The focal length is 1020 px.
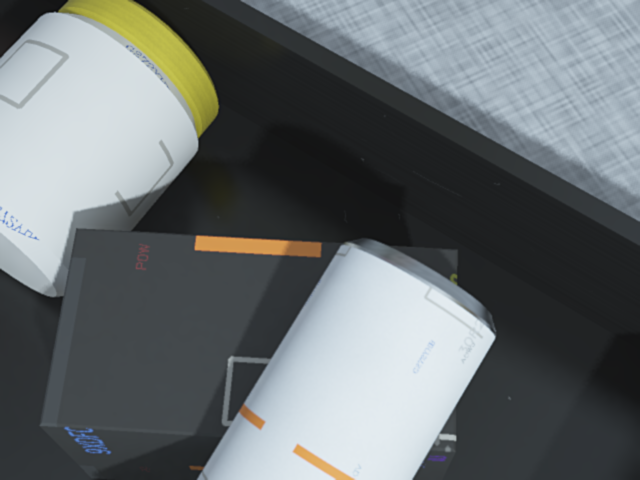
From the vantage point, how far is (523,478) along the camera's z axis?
0.38 metres

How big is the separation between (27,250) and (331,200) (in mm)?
134

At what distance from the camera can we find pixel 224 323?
32.8cm

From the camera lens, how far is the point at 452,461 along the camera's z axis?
387mm

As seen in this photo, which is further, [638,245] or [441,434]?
[638,245]

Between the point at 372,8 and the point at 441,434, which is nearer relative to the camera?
the point at 441,434

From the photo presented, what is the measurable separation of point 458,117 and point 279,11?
0.329 ft

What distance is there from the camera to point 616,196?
438mm

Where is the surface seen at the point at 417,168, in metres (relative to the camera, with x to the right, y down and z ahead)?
(0.038, -0.028, 0.395)

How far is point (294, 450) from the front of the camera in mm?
273

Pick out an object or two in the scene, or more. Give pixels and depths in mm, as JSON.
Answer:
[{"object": "jar", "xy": [91, 130], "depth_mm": 364}]

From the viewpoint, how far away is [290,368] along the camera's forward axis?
0.931ft

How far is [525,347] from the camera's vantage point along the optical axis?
40.6 centimetres

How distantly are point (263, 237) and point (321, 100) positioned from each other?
0.216 feet

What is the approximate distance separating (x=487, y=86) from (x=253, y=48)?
0.12m

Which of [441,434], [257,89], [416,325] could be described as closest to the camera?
[416,325]

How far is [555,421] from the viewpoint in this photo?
393 mm

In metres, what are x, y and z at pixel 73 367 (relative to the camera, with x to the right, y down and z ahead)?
(-0.078, 0.040, 0.322)
